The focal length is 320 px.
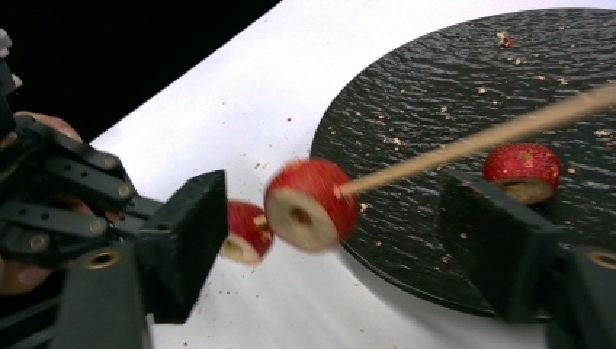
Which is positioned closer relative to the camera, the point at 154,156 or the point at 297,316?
the point at 297,316

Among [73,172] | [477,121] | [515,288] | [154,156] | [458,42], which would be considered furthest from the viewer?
[154,156]

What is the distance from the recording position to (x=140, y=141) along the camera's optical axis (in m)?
0.38

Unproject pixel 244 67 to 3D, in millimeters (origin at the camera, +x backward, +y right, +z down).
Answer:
(-393, -78, -133)

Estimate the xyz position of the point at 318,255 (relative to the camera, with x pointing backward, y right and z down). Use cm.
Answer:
(-18.7, 0.7, 4.8)

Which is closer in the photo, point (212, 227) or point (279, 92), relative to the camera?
point (212, 227)

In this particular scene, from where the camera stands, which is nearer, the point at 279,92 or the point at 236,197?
the point at 236,197

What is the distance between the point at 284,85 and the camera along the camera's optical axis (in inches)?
12.93

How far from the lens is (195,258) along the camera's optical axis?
0.248ft

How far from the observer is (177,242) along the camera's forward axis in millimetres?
67

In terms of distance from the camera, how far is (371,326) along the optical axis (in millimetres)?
151

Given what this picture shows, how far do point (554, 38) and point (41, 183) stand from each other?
305 mm

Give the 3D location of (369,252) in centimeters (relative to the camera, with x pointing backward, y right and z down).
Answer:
(-15.2, 3.0, 3.8)

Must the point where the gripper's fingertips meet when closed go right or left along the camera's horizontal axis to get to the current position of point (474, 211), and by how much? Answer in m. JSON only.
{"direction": "right", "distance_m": 0.034}

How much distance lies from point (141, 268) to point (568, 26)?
0.26 m

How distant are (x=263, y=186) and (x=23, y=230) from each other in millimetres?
140

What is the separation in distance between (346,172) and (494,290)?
128mm

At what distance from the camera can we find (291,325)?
167mm

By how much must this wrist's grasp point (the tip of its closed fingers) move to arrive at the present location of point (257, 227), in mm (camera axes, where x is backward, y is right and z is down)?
(-6, -27, 13)

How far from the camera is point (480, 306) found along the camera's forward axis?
0.389 ft

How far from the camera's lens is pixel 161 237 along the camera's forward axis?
6.6 centimetres

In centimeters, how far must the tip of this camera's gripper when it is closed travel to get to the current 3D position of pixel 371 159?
9.5

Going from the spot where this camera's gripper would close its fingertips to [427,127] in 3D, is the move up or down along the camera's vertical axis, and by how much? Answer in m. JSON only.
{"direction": "up", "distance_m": 0.036}

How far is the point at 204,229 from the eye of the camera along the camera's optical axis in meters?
0.08

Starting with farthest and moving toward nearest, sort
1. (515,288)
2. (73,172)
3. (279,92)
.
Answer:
1. (279,92)
2. (73,172)
3. (515,288)

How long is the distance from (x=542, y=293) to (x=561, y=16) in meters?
0.21

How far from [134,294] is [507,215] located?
0.08 metres
